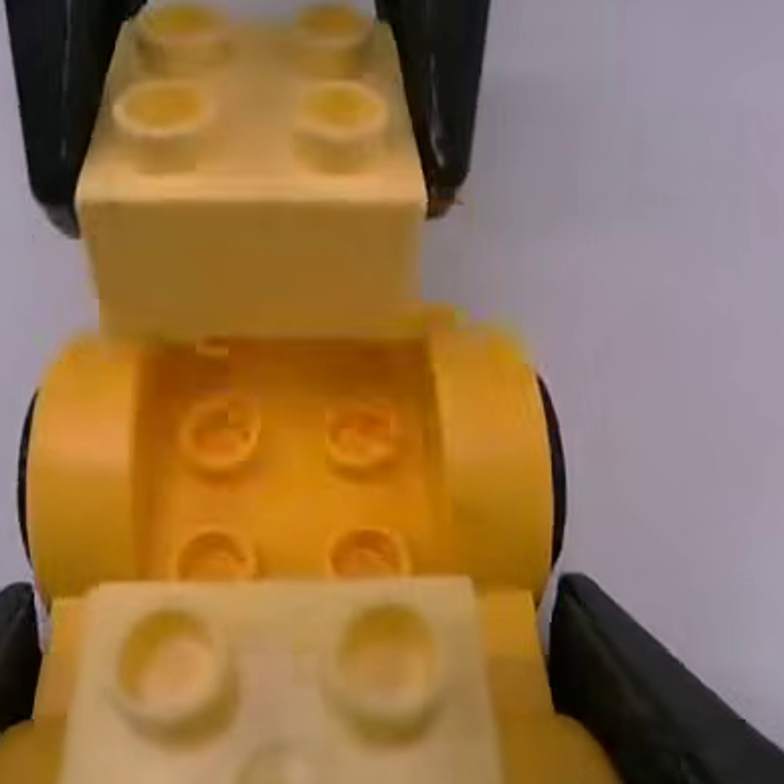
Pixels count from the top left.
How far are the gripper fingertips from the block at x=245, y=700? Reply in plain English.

The gap from the gripper tips to the block at x=245, y=700 is around 3.7cm.

